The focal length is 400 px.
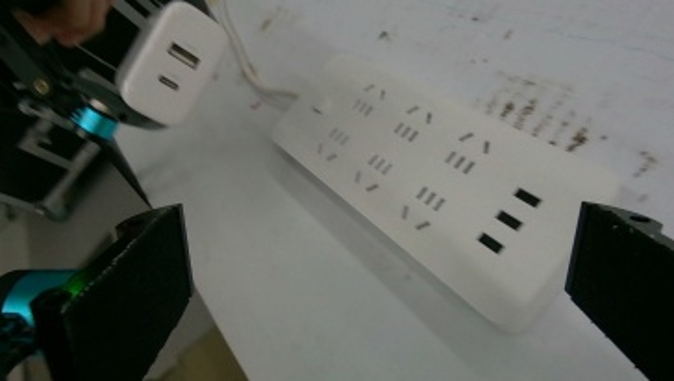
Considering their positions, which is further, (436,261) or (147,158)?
(147,158)

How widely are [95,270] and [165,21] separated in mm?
124

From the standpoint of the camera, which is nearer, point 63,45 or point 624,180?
point 624,180

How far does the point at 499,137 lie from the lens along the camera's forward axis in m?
0.212

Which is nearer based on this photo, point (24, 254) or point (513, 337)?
point (513, 337)

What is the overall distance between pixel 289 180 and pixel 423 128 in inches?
4.81

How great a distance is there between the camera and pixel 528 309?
6.90 inches

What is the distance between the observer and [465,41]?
0.943 ft

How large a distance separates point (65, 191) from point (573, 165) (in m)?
2.532

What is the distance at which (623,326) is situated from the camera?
8.1 cm

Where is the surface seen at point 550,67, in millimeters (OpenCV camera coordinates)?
(130, -75, 245)

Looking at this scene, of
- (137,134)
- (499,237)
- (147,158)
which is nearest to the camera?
(499,237)

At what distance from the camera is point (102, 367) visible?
0.209 ft

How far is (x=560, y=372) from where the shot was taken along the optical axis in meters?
0.179

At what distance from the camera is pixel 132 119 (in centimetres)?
17.3

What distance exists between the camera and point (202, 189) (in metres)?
0.372

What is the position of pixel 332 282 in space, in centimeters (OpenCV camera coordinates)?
(-0.3, 5.9, 26.0)

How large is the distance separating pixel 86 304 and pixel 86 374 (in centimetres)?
1.0

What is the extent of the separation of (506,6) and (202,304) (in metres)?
0.325

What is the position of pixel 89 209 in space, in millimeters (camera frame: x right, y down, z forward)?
(-1271, 100, 2051)

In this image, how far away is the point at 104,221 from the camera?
1.931 meters

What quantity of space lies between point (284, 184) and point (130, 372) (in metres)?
0.252

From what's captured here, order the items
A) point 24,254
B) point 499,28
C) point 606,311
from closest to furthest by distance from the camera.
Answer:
1. point 606,311
2. point 499,28
3. point 24,254
